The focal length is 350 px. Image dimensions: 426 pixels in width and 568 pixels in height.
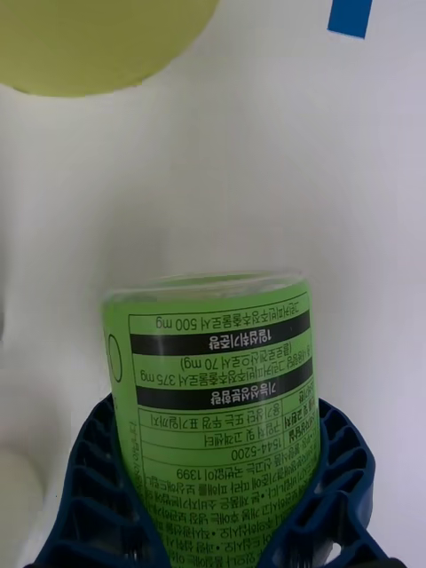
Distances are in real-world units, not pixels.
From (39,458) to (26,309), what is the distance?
0.074 m

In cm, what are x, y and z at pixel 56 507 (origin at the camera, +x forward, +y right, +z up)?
(17.1, -7.7, -11.0)

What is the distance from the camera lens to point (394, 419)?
180mm

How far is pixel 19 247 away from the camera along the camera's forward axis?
0.534ft

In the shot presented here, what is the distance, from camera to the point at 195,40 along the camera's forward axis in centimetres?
16.3

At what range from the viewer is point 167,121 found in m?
0.164

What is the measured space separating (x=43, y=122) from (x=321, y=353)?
17.4 centimetres

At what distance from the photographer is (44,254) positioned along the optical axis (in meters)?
0.164

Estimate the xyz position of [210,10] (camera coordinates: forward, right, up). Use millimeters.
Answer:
(159, 0, 127)

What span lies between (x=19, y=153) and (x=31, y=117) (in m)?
0.018

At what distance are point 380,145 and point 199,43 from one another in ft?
0.330

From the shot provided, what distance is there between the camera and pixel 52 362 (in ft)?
0.547

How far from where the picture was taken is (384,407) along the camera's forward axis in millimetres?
179

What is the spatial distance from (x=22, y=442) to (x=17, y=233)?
101mm

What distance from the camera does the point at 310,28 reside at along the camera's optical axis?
0.545 ft

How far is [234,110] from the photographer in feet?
0.545

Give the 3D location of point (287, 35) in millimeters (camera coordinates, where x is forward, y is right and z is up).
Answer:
(166, 37, 120)
